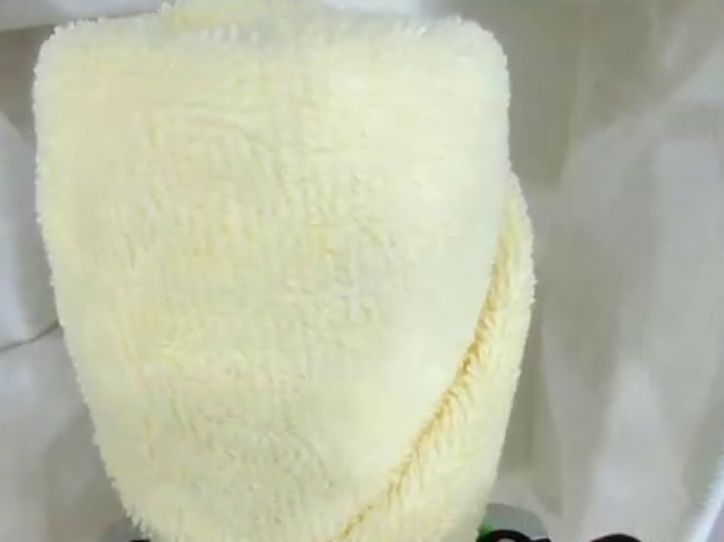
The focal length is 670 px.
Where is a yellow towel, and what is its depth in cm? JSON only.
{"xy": [285, 225], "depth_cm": 7.8}
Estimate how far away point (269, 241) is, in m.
0.079
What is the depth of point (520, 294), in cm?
9.2
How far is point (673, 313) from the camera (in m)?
0.166
